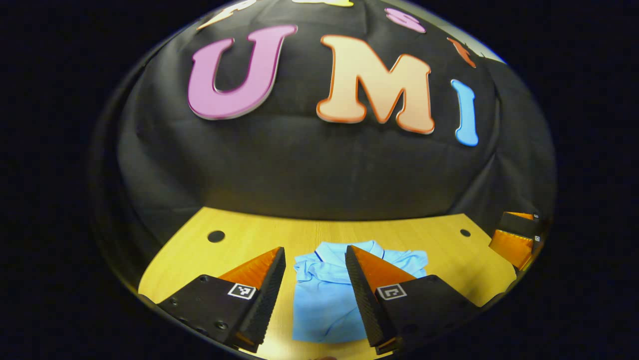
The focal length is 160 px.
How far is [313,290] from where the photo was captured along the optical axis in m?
0.227

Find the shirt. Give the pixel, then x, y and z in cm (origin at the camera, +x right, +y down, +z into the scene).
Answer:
(324, 295), at (0.9, 22.8, 21.6)

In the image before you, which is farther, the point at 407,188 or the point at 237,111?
the point at 407,188

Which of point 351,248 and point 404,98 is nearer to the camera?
point 351,248

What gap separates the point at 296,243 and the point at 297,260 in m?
0.065

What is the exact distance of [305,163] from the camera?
372 mm

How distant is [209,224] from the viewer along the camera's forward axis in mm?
374

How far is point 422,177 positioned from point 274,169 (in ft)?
1.357

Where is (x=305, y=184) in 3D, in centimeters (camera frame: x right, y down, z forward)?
(-3.5, 0.8, 39.9)

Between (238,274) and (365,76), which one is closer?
(238,274)

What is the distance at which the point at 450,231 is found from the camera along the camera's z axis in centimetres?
36.5

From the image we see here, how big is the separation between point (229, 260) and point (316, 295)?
0.681 feet

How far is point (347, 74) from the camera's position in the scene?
279mm

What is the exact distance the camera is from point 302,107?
31.0cm

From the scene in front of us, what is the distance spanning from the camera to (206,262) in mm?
250

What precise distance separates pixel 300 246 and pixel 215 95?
0.464 meters

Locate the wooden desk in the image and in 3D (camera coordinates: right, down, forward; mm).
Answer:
(239, 240), at (-202, 168, 344)

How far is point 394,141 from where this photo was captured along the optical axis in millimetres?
354

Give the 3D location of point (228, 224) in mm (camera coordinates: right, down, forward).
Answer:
(-263, 138, 391)
